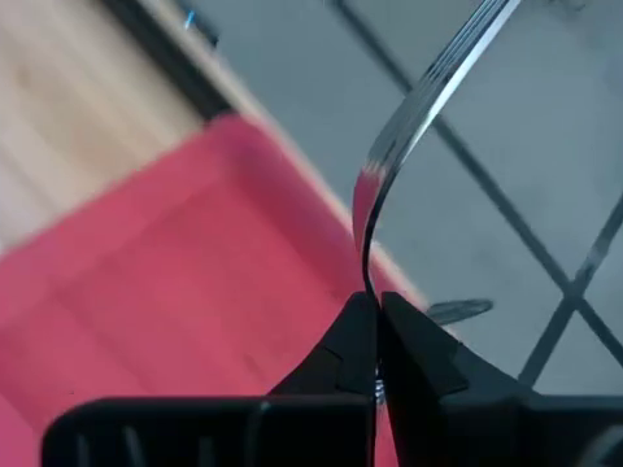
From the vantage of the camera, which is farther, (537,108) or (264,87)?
(537,108)

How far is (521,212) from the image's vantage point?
1.570 meters

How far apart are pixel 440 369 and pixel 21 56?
0.974 ft

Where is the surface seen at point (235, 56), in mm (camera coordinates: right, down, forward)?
(-223, -527, 1271)

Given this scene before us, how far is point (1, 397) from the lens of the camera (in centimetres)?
21.6

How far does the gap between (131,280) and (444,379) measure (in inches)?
8.85

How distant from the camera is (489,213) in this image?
1.511 metres

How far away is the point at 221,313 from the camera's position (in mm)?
262

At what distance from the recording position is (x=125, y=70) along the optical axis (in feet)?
0.906

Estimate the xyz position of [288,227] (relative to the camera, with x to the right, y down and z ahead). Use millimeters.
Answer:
(-14, -4, 267)

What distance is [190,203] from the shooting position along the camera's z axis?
271 millimetres

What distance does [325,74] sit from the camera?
1374mm

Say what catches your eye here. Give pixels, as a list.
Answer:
- silver metal shank (393,143)

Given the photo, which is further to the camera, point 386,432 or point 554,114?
point 554,114

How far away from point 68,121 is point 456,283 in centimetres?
131.3

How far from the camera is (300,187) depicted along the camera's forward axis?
0.764 ft

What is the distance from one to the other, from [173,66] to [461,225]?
1.327m

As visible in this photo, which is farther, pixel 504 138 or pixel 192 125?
pixel 504 138
